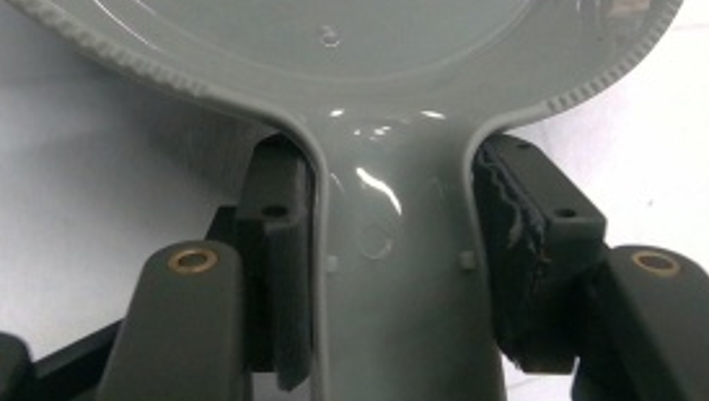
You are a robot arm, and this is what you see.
The distance from the camera to pixel column 658, row 117 comes out to 18 centimetres.
The distance from the camera to the dustpan at column 324, row 9 is 13 centimetres.
The estimated distance from pixel column 6, row 218 to the dustpan at column 324, row 9 is 8 centimetres.
Seen from the camera, pixel column 614, row 379 lies at a depth of 7 centimetres.
Pixel column 645, row 231 has a depth from the camera of 16 centimetres.
Looking through the camera, pixel column 40, row 322 is about 11 centimetres away.
A string stretched from pixel column 614, row 379 to pixel column 645, row 231 would measure 11 centimetres.
Comparing pixel column 630, row 156 with pixel column 6, row 218, the object at greater depth is pixel column 630, row 156.
